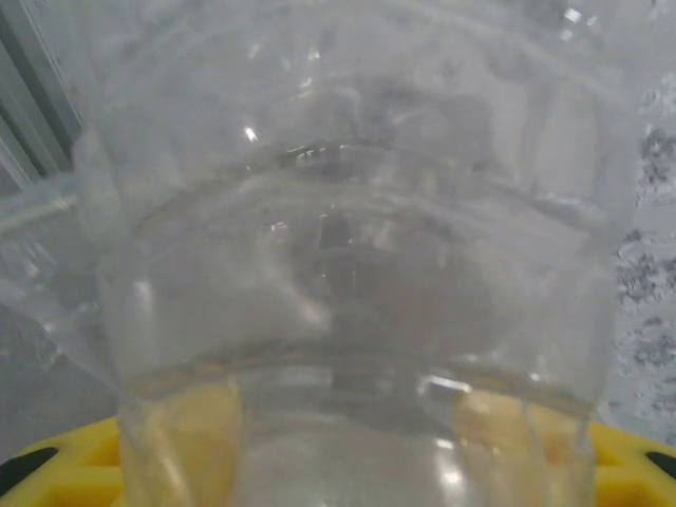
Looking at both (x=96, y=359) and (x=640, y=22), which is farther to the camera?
(x=96, y=359)

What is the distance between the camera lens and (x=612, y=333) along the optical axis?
286mm

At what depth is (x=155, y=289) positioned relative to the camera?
18.5cm

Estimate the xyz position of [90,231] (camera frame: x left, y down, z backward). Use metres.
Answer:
(0.102, -0.009, -0.166)

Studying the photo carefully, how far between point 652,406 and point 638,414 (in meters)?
0.023

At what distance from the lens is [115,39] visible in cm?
20.4

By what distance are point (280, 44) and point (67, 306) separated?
145mm

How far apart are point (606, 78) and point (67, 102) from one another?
280 mm

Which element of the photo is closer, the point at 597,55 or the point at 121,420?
the point at 121,420

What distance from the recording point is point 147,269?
182 mm

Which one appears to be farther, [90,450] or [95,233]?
[95,233]

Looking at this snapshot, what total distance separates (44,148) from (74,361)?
0.147m

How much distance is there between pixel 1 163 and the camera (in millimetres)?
244

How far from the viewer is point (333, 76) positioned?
19.0 centimetres

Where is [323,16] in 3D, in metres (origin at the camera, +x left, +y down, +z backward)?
(0.008, -0.102, -0.176)

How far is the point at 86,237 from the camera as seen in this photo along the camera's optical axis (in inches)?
6.49

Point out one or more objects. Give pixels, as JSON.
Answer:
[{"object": "clear plastic bottle", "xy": [349, 264]}]

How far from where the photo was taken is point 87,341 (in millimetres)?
177
